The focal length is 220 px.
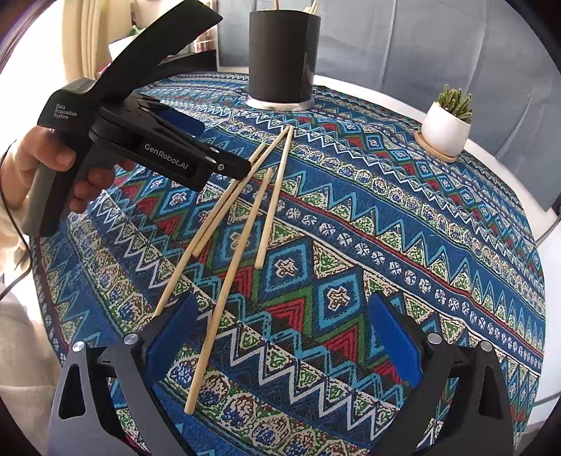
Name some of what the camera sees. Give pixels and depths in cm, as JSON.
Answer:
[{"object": "patterned tablecloth", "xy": [403, 225], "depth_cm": 16.2}]

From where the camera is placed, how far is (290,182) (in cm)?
18.5

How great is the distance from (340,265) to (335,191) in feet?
0.237

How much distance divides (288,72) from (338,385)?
0.345 m

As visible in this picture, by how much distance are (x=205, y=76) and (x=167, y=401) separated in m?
0.680

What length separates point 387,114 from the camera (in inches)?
13.02

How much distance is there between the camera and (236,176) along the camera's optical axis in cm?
16.4

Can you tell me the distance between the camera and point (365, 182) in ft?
0.627

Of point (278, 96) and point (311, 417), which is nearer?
point (311, 417)

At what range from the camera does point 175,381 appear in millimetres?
87

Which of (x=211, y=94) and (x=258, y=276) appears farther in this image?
(x=211, y=94)

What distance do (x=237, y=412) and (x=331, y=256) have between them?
0.370ft

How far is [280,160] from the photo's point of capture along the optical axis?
204 mm

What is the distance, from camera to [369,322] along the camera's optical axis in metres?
0.114

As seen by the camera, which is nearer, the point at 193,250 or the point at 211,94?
the point at 193,250

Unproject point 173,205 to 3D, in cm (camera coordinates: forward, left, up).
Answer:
(16.4, 8.9, 2.3)

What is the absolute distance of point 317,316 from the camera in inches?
4.61

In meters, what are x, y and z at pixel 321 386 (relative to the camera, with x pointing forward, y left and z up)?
(0.092, -0.022, -0.081)
